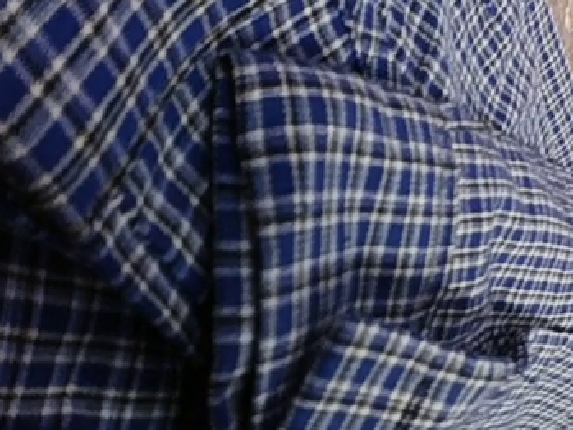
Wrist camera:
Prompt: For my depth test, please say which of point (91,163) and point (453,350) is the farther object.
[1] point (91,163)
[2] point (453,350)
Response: 2

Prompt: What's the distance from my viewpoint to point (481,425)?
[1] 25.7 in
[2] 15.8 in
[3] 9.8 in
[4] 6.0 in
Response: 4

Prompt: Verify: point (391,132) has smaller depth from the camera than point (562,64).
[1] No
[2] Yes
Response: 2

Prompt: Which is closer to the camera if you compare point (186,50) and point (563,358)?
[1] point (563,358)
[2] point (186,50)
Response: 2

